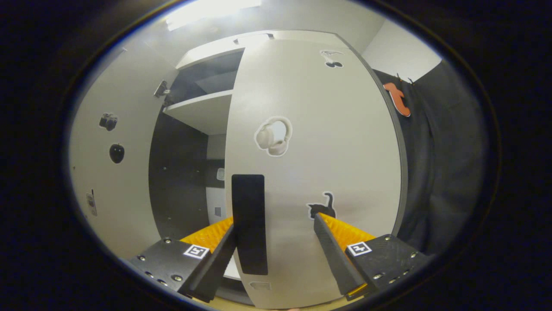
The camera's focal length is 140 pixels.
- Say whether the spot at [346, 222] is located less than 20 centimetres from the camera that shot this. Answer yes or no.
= Yes
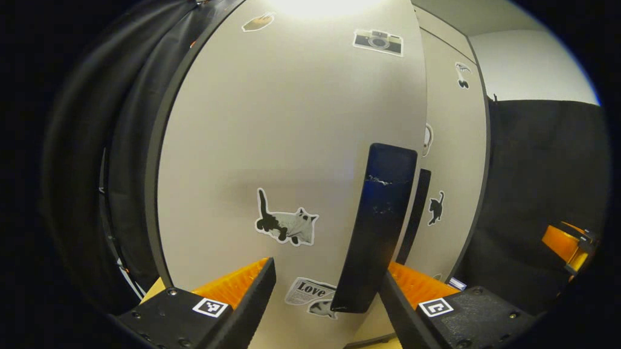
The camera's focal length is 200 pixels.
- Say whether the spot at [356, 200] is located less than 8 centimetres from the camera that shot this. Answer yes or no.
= No
